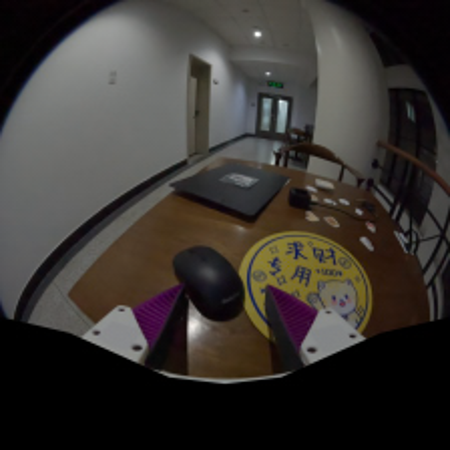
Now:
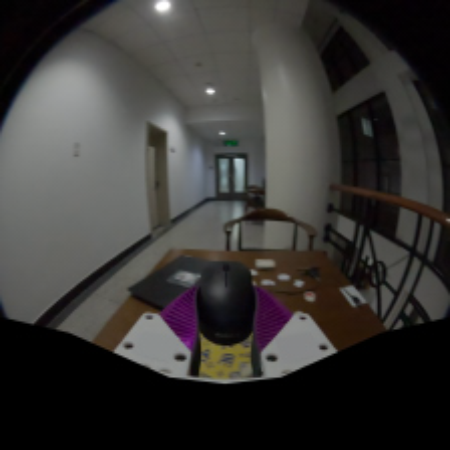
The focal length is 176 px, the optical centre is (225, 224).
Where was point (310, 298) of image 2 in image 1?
[371, 228]
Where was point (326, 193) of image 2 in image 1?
[373, 149]
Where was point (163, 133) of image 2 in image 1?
[207, 66]
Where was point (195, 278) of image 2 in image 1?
[252, 180]
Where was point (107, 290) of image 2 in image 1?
[135, 212]
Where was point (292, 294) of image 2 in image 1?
[355, 218]
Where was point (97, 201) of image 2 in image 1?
[133, 124]
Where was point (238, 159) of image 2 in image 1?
[281, 101]
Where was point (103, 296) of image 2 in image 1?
[130, 218]
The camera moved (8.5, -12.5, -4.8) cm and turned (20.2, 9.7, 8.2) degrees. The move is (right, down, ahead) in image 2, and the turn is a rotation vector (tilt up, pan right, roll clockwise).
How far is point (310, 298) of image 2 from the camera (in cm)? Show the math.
Match in image 1: (371, 228)
Lens distortion: too large to triangulate
Depth ≈ 43.5 cm
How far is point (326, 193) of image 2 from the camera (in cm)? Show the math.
Match in image 1: (373, 149)
Lens distortion: too large to triangulate
Depth ≈ 143.3 cm
